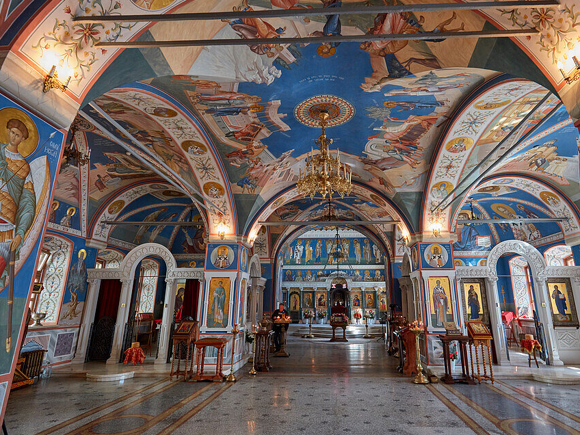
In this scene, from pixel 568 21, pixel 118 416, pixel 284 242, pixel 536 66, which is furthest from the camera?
pixel 284 242

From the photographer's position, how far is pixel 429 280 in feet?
33.4

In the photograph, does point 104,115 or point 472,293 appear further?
point 472,293

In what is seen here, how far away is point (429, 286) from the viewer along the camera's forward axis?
1015cm

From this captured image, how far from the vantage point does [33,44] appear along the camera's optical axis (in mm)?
3643

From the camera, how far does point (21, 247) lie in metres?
3.68

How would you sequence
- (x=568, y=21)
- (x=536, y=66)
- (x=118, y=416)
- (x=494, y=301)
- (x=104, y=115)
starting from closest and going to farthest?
(x=568, y=21), (x=536, y=66), (x=104, y=115), (x=118, y=416), (x=494, y=301)

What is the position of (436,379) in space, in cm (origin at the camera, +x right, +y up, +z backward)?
(386, -423, -856)

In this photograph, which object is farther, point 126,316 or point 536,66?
point 126,316

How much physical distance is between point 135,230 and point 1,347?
13.9m

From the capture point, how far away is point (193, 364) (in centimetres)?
1104

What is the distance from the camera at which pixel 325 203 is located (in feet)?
54.0

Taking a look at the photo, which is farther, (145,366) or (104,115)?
(145,366)

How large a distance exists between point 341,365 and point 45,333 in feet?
30.5

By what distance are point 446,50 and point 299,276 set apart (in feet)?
81.7

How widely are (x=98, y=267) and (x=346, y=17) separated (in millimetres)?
15973

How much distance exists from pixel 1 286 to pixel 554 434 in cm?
716

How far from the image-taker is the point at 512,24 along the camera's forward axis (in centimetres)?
373

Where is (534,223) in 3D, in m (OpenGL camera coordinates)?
(11.42, -0.30, -14.51)

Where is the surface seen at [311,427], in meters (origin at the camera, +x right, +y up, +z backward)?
(0.37, -3.27, -5.33)

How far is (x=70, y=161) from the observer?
1116cm

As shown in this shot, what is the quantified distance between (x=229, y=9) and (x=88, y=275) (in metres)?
11.6

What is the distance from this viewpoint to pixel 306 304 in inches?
1118
